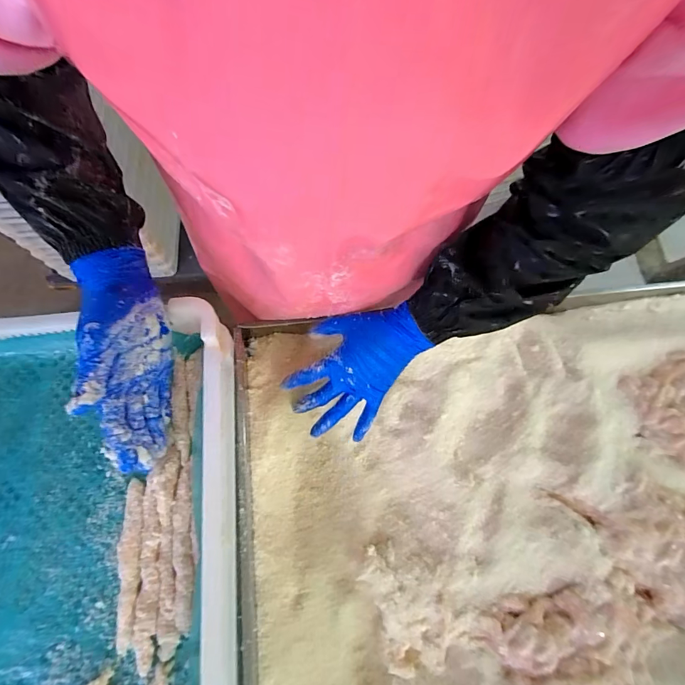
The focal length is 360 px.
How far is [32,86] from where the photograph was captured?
0.288 meters

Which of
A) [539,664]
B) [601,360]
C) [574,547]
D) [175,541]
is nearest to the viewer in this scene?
[175,541]

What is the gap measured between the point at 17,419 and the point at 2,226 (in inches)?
39.88

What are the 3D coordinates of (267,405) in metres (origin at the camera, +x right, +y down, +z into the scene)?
(-0.099, 0.083, 0.479)

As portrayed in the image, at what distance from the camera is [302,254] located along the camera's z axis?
10.88 inches

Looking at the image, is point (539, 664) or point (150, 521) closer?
point (150, 521)

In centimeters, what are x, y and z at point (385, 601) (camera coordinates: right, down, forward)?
(4.9, 29.5, 41.3)

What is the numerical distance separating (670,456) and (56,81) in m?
0.785

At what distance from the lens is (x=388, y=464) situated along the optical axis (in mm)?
481

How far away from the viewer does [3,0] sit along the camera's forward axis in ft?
0.611

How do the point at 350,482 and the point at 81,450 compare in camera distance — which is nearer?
the point at 81,450

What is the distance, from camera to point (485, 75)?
18.0 cm

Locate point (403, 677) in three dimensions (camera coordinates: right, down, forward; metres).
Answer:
(0.067, 0.372, 0.403)

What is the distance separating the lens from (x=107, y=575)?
13.22 inches

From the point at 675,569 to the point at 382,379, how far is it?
0.407 metres

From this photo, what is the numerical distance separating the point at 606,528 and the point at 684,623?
14.8 centimetres

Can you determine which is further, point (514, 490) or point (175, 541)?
point (514, 490)

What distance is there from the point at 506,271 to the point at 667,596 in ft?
1.431

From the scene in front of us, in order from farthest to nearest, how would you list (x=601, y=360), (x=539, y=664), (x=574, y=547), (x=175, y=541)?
(x=601, y=360), (x=574, y=547), (x=539, y=664), (x=175, y=541)

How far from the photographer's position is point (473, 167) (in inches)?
8.62

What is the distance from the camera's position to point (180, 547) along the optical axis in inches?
13.32

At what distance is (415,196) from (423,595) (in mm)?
434

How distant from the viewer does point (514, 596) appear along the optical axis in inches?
16.77
